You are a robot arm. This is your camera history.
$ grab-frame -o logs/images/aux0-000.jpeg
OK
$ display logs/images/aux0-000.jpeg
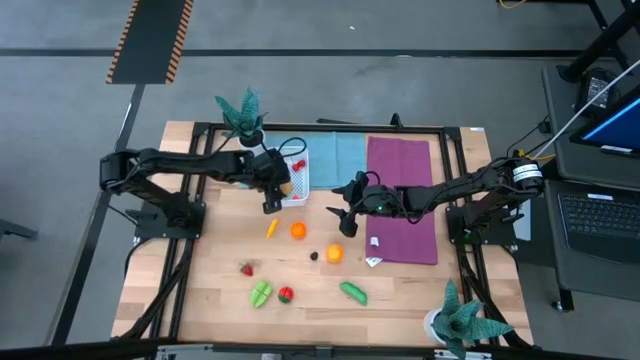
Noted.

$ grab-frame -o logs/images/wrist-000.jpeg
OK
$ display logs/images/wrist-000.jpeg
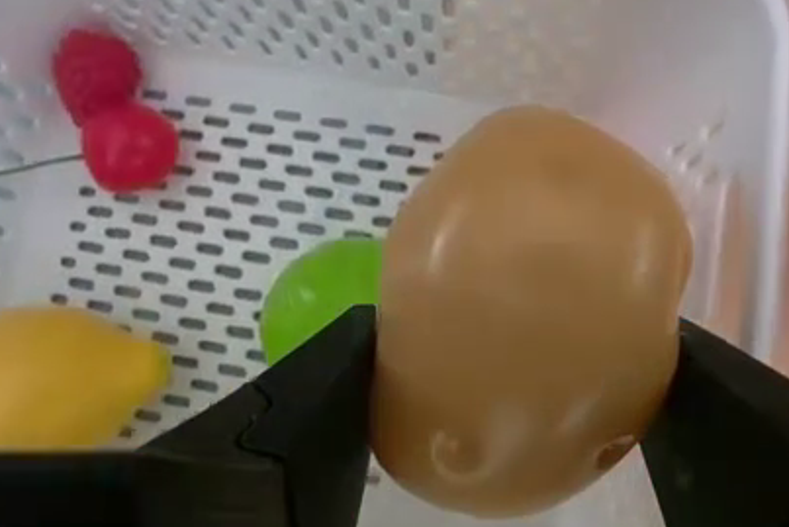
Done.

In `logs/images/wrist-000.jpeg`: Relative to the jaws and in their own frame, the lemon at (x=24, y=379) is 4 inches left, 1 inch down and 1 inch forward.
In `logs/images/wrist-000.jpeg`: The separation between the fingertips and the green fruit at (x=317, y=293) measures 2 inches.
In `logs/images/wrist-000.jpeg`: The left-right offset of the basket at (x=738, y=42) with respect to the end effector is 2 inches right.
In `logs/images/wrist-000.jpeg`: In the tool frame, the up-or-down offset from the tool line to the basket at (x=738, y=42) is 2 inches up.
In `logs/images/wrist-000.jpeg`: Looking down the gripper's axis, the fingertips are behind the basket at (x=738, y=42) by 1 inch.
